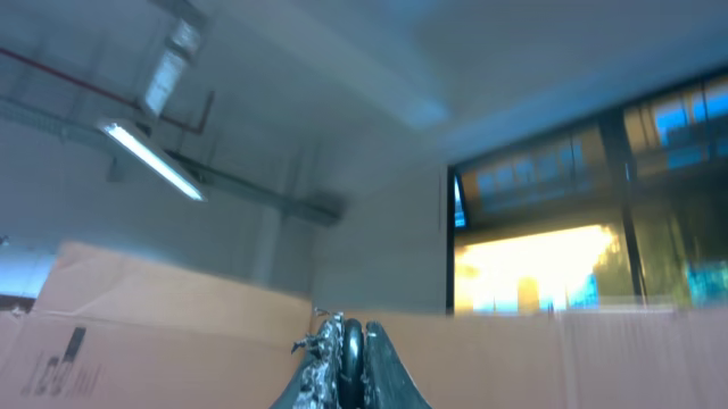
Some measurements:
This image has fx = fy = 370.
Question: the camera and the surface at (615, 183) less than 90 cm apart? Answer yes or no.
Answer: no

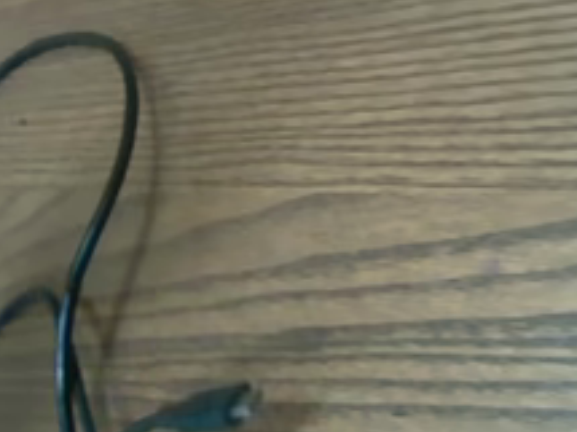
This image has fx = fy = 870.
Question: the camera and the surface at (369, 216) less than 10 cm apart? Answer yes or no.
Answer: no

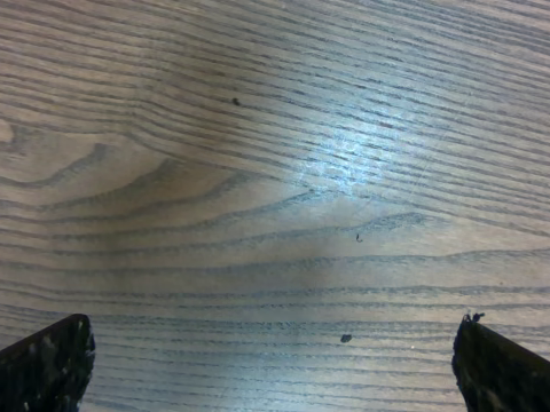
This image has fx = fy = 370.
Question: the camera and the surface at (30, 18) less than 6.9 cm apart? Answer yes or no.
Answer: no

